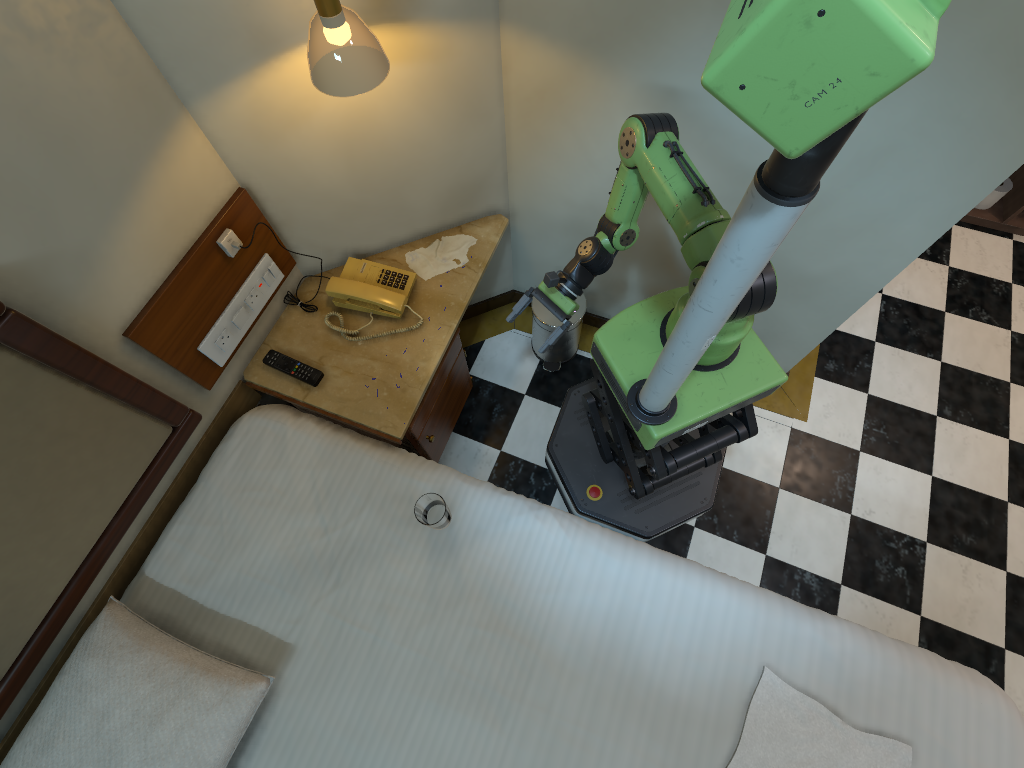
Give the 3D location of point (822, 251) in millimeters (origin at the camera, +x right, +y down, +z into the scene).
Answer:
(803, -343, 1270)

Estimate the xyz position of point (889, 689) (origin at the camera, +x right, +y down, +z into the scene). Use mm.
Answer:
(776, 628, 1010)

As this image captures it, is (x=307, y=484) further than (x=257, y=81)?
Yes

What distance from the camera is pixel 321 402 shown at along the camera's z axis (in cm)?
131.2

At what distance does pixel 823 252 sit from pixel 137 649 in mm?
1809

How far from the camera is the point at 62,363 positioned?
2.835ft

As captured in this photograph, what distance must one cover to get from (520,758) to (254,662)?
60.0cm

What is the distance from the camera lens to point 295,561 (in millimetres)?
1147

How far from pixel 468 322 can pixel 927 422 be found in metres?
1.739

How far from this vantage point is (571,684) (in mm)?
1030

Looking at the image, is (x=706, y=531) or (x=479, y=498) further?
(x=706, y=531)

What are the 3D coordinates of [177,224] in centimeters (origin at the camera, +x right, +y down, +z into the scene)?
(-70.4, -33.6, 103.3)

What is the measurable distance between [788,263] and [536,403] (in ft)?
3.049

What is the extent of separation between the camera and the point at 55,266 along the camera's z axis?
2.770 feet

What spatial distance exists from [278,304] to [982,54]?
160.0 centimetres

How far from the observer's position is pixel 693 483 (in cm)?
146.9

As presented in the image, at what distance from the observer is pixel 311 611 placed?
110.1 cm

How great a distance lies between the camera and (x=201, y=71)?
927 millimetres

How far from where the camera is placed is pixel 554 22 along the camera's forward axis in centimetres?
101.9

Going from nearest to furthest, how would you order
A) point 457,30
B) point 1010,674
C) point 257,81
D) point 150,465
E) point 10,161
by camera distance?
point 10,161, point 257,81, point 457,30, point 150,465, point 1010,674

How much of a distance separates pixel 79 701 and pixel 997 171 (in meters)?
2.036

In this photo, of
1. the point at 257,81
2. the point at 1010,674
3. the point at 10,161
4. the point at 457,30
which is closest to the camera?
the point at 10,161
